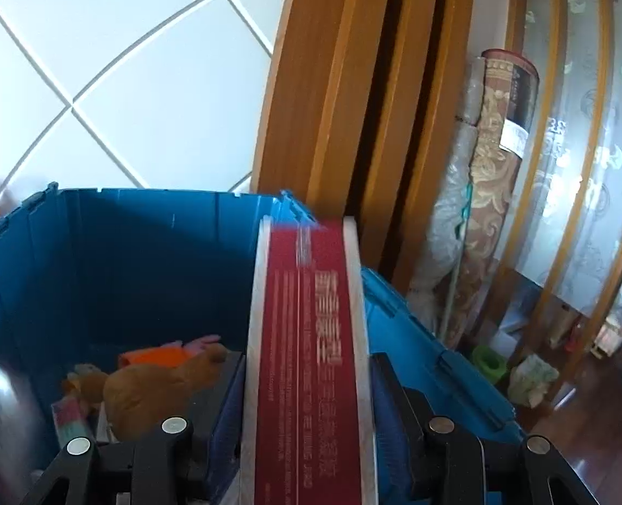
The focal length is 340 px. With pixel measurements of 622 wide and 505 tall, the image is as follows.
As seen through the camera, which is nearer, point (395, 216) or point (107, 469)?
point (107, 469)

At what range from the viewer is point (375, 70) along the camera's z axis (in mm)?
708

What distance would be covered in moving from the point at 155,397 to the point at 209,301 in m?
0.29

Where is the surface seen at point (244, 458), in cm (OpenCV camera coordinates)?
(-2.0, 6.2, 8.6)

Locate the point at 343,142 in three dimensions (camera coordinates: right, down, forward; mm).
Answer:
(71, -243, 712)

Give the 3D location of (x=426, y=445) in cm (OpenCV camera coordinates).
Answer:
(2.9, 4.7, 7.0)

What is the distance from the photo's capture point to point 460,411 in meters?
0.17

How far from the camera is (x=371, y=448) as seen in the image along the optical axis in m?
0.09

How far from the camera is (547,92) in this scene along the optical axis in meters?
0.91

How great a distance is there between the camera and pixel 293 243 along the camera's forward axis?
145mm

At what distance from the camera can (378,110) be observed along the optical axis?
753 millimetres

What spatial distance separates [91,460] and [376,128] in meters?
0.82

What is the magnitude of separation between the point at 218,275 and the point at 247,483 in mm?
510

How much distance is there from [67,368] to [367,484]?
1.640ft

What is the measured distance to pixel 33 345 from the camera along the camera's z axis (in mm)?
293

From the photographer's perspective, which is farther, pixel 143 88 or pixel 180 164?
pixel 180 164

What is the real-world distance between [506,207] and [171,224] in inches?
39.18

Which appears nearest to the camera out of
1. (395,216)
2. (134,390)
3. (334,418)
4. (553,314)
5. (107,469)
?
(107,469)

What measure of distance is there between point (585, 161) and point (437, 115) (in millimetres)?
647

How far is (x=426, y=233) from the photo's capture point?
37.28 inches

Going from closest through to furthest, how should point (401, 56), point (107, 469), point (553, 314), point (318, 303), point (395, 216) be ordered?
point (107, 469)
point (318, 303)
point (401, 56)
point (395, 216)
point (553, 314)

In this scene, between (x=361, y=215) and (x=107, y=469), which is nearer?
(x=107, y=469)

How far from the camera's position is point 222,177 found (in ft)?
2.48
